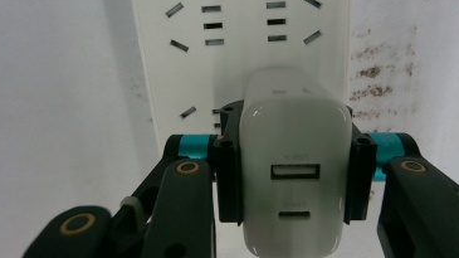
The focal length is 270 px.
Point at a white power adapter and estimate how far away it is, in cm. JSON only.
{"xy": [294, 134], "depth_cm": 7.3}
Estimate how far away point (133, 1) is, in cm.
10.5
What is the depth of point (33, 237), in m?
0.170
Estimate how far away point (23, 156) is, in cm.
15.3
